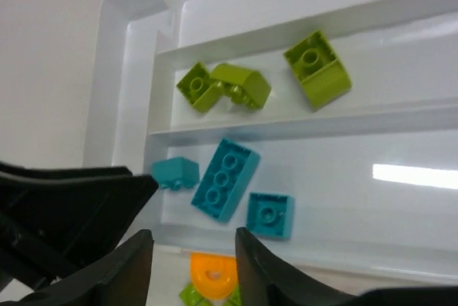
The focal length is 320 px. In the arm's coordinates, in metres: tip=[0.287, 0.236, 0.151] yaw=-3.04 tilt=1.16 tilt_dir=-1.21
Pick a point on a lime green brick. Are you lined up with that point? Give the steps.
Lime green brick: at (316, 64)
Spot straight below the gripper: (277, 247)
Gap right in the picture ≈ 0.047 m
Gap up in the picture ≈ 0.130 m
Picture right, in the arm's axes = (cos(yaw), sin(yaw)) = (cos(-3.04), sin(-3.04)) = (-0.995, -0.101)
Picture up, in the arm's axes = (-sin(yaw), cos(yaw)) = (0.101, -0.995)
Move = gap right × picture right + gap up × picture up = 0.047 × (-0.995, -0.101) + 0.130 × (0.101, -0.995) = (-0.034, -0.134) m
Goal = tip + move = (0.287, 0.236) + (-0.034, -0.134) = (0.253, 0.102) m
Distance to move = √((-0.034)² + (-0.134)²) = 0.138 m
Lined up (within 0.02 m)? 0.138 ≥ 0.02, so no
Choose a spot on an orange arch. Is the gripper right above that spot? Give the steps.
Orange arch: at (214, 278)
Spot straight below the gripper: (277, 247)
Gap right in the picture ≈ -0.058 m
Gap up in the picture ≈ -0.025 m
Picture right, in the arm's axes = (cos(yaw), sin(yaw)) = (cos(-3.04), sin(-3.04)) = (-0.995, -0.101)
Picture up, in the arm's axes = (-sin(yaw), cos(yaw)) = (0.101, -0.995)
Move = gap right × picture right + gap up × picture up = -0.058 × (-0.995, -0.101) + (-0.025) × (0.101, -0.995) = (0.055, 0.031) m
Goal = tip + move = (0.287, 0.236) + (0.055, 0.031) = (0.342, 0.267) m
Distance to move = √(0.055² + 0.031²) = 0.063 m
Lined up (within 0.02 m)? 0.063 ≥ 0.02, so no
